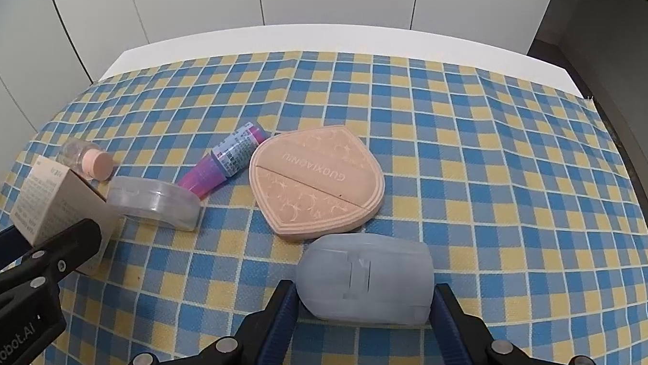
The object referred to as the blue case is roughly 2 in long.
